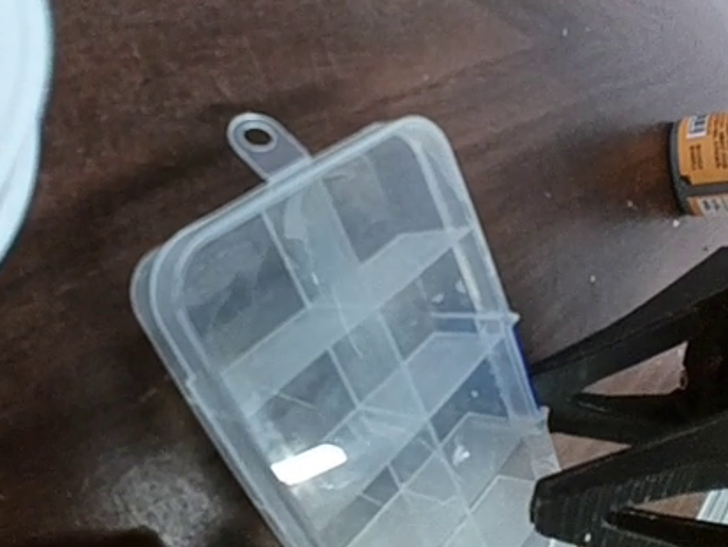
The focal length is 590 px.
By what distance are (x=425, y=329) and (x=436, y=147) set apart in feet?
0.12

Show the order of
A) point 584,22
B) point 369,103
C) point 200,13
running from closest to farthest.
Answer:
point 200,13 < point 369,103 < point 584,22

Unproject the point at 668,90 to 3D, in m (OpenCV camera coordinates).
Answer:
(0.161, -0.098, 0.276)

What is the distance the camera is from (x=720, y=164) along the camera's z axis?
0.24 metres

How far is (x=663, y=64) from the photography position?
0.896 ft

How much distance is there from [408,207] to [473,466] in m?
0.06

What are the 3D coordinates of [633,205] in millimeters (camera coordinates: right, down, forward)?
(112, -29, 228)

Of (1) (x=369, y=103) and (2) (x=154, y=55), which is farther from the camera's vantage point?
(1) (x=369, y=103)

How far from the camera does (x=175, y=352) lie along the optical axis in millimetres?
79

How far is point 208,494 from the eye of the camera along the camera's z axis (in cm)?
9.9

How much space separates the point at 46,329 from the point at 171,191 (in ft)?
0.10

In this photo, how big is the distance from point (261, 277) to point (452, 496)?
0.07m

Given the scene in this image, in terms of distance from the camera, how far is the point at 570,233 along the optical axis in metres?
0.19

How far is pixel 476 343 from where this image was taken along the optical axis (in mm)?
126

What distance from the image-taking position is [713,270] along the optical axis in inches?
5.72

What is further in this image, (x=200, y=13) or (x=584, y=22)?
(x=584, y=22)

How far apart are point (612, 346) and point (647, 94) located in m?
0.17

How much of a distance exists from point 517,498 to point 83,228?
11.9cm

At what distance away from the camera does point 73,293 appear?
8.5 centimetres

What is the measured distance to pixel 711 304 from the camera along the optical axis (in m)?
0.14

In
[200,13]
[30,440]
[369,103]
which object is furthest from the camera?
[369,103]

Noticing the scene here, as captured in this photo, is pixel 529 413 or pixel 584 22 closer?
pixel 529 413

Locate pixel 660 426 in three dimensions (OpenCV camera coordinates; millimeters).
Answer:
(87, 45, 156)
